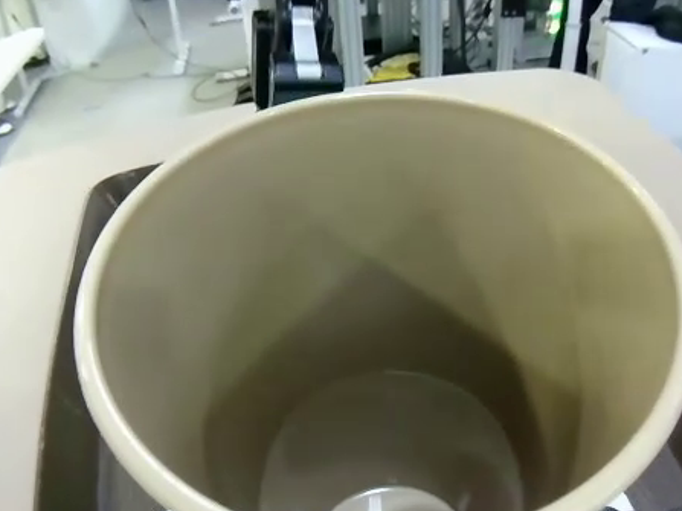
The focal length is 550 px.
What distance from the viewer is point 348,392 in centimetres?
15.5

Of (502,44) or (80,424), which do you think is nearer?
(80,424)

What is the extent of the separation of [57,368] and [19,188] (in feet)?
0.818

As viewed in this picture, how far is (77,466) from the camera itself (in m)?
0.212

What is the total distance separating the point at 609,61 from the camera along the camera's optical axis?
1.802 meters

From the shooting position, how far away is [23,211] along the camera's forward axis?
38.6 cm

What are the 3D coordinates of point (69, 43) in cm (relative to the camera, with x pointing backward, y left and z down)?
(-325.4, 183.9, -143.9)

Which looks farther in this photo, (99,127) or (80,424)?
(99,127)

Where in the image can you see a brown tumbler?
(389, 356)

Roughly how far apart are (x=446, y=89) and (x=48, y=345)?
0.380m

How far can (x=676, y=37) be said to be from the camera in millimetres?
1615

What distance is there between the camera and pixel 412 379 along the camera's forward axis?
0.155 m

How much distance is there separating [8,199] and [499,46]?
1771mm

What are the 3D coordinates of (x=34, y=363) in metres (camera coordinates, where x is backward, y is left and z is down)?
(-0.274, 0.172, 0.059)

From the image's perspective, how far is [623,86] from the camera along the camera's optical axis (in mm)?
1756

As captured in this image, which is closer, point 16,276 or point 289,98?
point 289,98

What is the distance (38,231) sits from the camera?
0.364 meters

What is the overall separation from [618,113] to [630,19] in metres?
1.807
